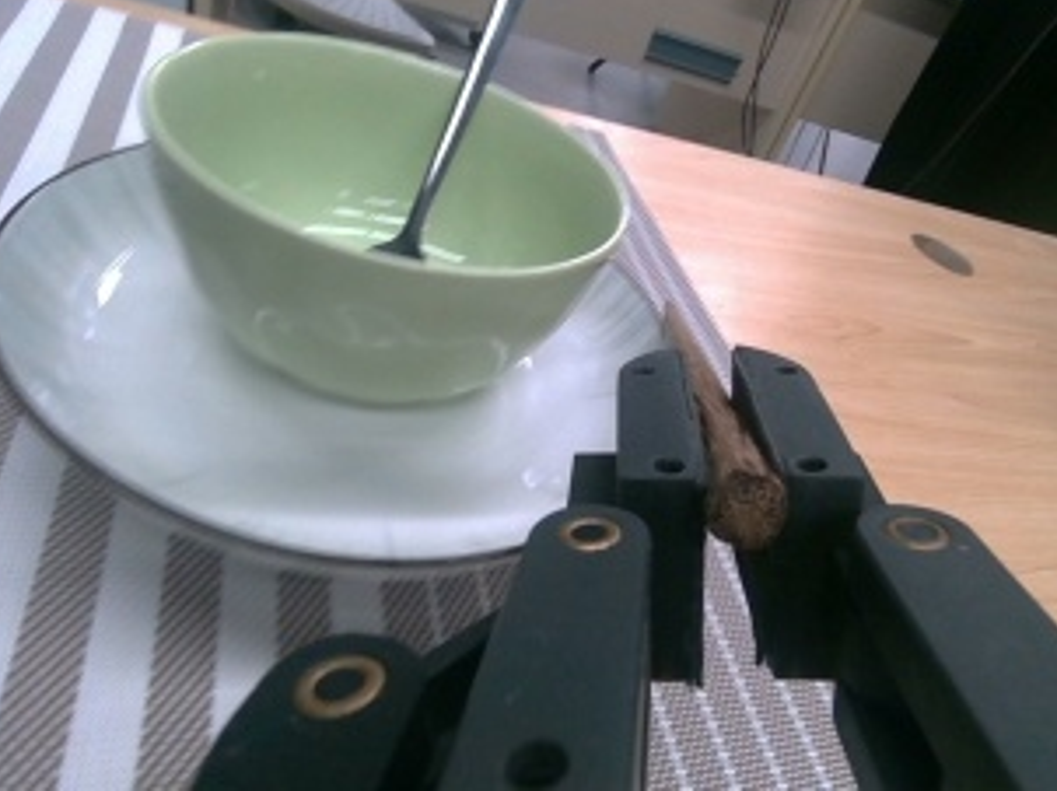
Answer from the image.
**Could a parallel gripper set to 5 cm close around the green bowl at (292,117)?**
no

**The pale plate at (299,474) and the spoon at (463,113): which is further from the camera? Use a full sentence.**
Checking the pale plate at (299,474) against the spoon at (463,113), the farther from the camera turns out to be the spoon.

**Using depth, how far is the spoon at (463,113) from the pale plate at (299,474)? Use a full sentence.**
The distance of the spoon at (463,113) from the pale plate at (299,474) is about 12.1 cm.

